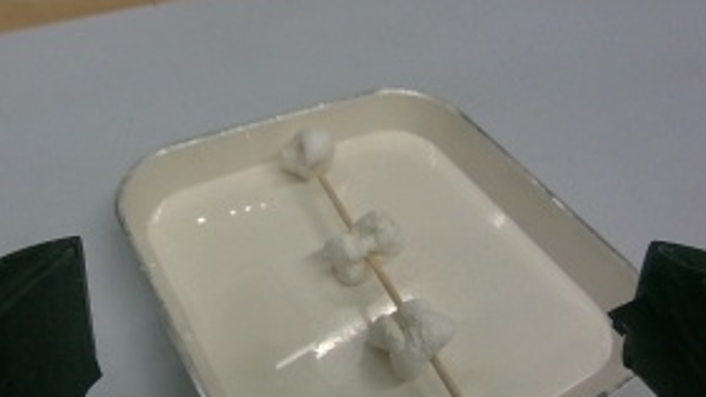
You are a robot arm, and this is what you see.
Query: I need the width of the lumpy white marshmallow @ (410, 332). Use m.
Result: 0.020 meters
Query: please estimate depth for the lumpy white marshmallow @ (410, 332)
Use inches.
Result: 7.0 inches
